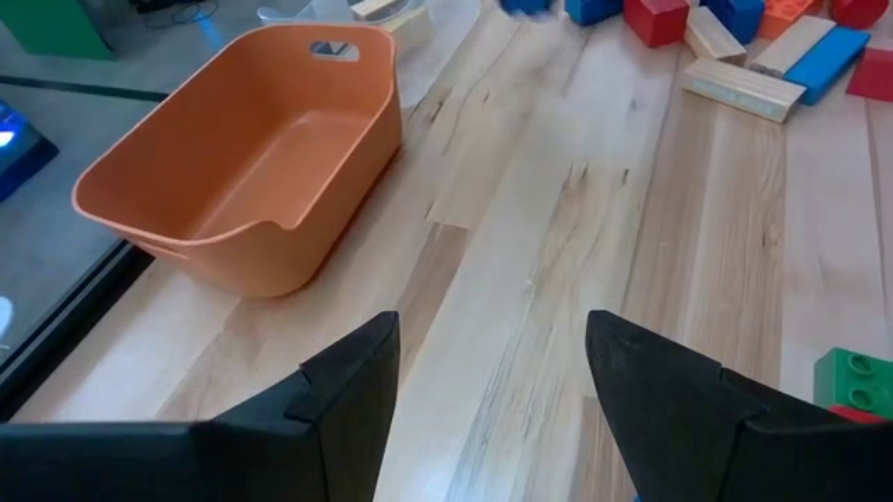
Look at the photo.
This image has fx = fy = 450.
> Teleop check — nudging the hand 40 millimetres forward, would it still be short of the green block @ column 854, row 377? Write 1 for yes and 0 for no.
1
> Measure the gap from the fingertips to the orange tub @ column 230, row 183. A rough figure will do.
Roughly 322 millimetres.
> How much space is there between your fingertips and the blue block @ column 832, row 55? A rough figure will do.
Around 371 millimetres to the blue block @ column 832, row 55.
> Does the green block @ column 854, row 377 lie left or right of the jaws?
Right, as far as I can tell.
